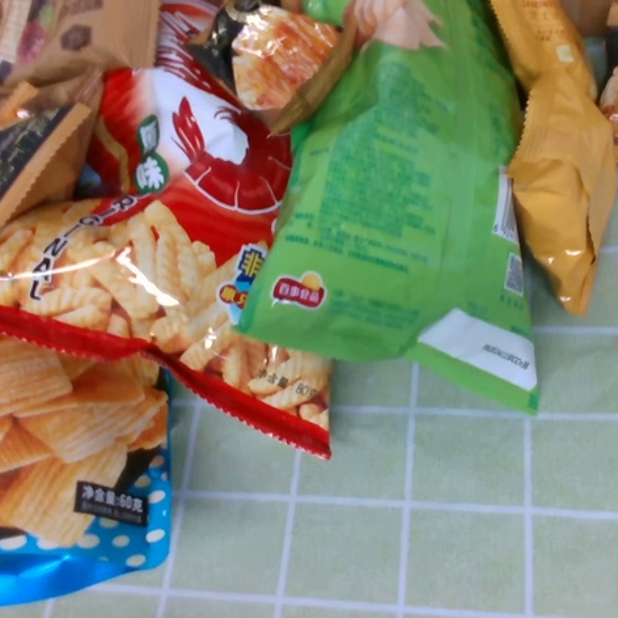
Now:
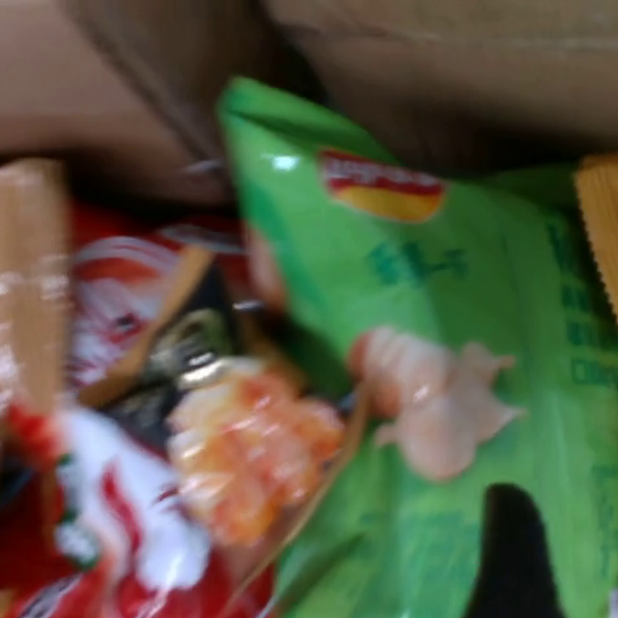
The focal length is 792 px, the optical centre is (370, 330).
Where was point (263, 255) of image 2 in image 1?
out of view
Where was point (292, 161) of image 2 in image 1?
out of view
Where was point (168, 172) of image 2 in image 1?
out of view
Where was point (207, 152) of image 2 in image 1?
out of view
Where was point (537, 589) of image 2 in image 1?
on the gripper
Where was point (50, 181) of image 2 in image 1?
out of view
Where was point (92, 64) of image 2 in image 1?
out of view
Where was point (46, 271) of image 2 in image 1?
out of view
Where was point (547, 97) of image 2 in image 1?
out of view
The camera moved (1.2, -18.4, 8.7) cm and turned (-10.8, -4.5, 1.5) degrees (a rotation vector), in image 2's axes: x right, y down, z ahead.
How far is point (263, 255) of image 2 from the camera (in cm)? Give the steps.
Same point in image 1: out of view, so can't triangulate
Depth: about 20.3 cm
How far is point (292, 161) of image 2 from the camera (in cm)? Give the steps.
Same point in image 1: out of view, so can't triangulate
Depth: about 19.1 cm
